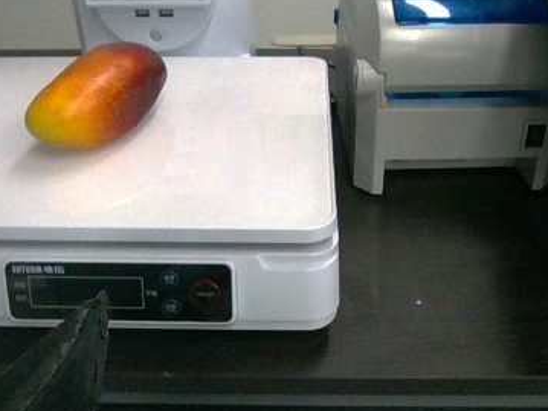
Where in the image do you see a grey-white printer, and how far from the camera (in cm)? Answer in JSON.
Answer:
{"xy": [452, 72], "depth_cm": 48.1}

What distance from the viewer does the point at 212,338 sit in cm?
40.1

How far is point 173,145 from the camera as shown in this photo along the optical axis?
17.18 inches

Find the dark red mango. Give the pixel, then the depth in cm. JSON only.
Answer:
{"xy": [96, 95], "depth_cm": 40.8}

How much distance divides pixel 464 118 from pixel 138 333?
305 millimetres

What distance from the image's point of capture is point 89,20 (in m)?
0.656

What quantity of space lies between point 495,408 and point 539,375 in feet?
0.114

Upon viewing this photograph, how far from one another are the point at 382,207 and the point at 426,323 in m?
0.142

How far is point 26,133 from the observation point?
1.502 feet

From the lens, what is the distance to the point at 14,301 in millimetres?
369

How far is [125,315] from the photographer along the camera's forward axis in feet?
1.211

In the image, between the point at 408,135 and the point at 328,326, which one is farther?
the point at 408,135

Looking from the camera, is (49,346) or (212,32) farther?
(212,32)

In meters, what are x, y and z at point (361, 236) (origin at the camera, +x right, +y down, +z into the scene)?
(0.070, 0.024, 0.495)

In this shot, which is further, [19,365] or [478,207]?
[478,207]

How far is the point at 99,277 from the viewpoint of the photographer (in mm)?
361

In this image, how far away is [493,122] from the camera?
0.504m

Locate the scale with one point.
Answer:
(194, 165)

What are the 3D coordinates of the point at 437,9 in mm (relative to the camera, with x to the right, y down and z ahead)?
(129, -155, 478)

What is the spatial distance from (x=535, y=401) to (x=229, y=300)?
197 millimetres
